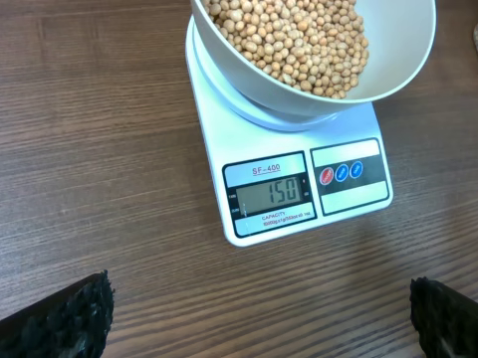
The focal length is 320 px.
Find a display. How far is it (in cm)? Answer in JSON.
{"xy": [267, 195], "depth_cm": 24.8}
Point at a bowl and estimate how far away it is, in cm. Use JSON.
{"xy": [400, 20], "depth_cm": 23.6}
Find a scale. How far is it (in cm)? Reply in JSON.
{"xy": [301, 174], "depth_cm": 25.7}
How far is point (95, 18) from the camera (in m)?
0.254
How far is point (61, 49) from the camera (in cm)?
24.2
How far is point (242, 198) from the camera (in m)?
0.241
